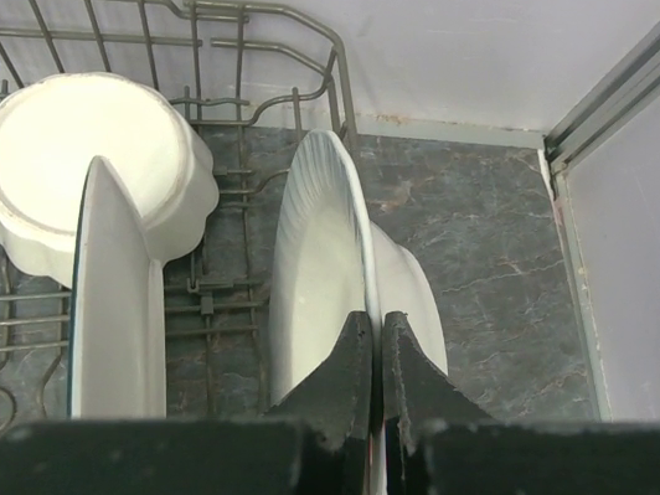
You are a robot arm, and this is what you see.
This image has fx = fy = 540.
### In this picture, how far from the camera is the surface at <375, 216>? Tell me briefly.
Somewhere near 412 mm.

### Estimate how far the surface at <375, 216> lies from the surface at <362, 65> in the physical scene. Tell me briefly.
Roughly 114 mm.

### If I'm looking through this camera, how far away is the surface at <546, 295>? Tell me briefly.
I'd say 412 mm.

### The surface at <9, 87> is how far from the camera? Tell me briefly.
Approximately 393 mm.

